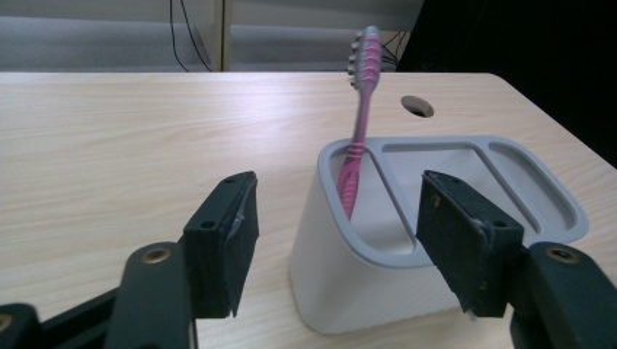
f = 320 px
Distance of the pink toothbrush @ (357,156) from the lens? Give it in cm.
17.0cm.
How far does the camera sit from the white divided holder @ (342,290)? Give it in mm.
155mm.
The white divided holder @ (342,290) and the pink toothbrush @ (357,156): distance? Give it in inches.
2.7in.
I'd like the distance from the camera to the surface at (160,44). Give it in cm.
147.2cm.
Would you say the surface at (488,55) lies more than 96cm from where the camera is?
Yep.
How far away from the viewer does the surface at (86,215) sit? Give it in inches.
9.0in.
